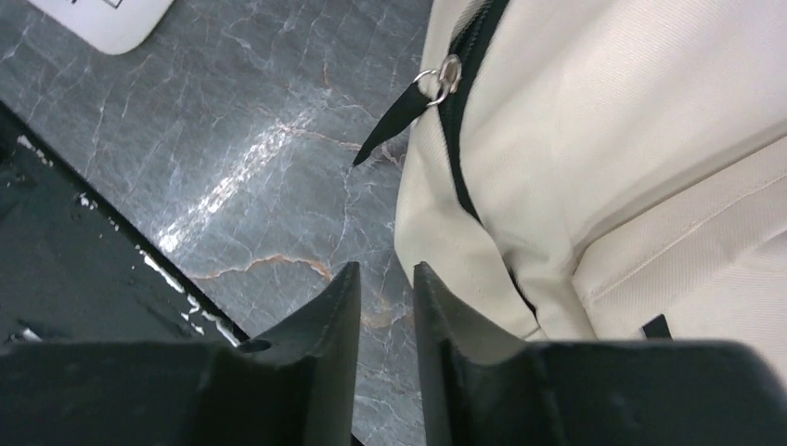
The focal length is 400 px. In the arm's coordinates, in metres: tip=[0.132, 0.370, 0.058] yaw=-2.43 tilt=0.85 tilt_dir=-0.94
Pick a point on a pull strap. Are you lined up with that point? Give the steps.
Pull strap: pixel (411, 104)
Spot straight below the gripper: (379, 254)
Offset right in the picture ≈ 0.012 m
Offset up in the picture ≈ 0.065 m
Picture right, in the arm's axes = (cos(yaw), sin(yaw)) = (cos(-2.43), sin(-2.43)) = (-0.757, -0.653)
Picture up, in the arm's axes = (-sin(yaw), cos(yaw)) = (0.653, -0.757)
Move = offset right × picture right + offset up × picture up = 0.012 × (-0.757, -0.653) + 0.065 × (0.653, -0.757) = (0.033, -0.057) m
New position = tip + move = (0.132, 0.370) + (0.033, -0.057) = (0.165, 0.313) m
Length of the move = √(0.033² + (-0.057)²) = 0.066 m
Lined up (within 0.02 m)? 0.066 ≥ 0.02, so no
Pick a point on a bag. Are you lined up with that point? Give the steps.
Bag: pixel (591, 208)
Spot straight below the gripper: (379, 254)
Offset right in the picture ≈ 0.100 m
Offset up in the picture ≈ 0.022 m
Picture right, in the arm's axes = (cos(yaw), sin(yaw)) = (cos(-2.43), sin(-2.43)) = (-0.757, -0.653)
Picture up, in the arm's axes = (-sin(yaw), cos(yaw)) = (0.653, -0.757)
Move = offset right × picture right + offset up × picture up = 0.100 × (-0.757, -0.653) + 0.022 × (0.653, -0.757) = (-0.061, -0.082) m
New position = tip + move = (0.132, 0.370) + (-0.061, -0.082) = (0.071, 0.288) m
Length of the move = √((-0.061)² + (-0.082)²) = 0.102 m
Lined up (within 0.02 m)? 0.102 ≥ 0.02, so no
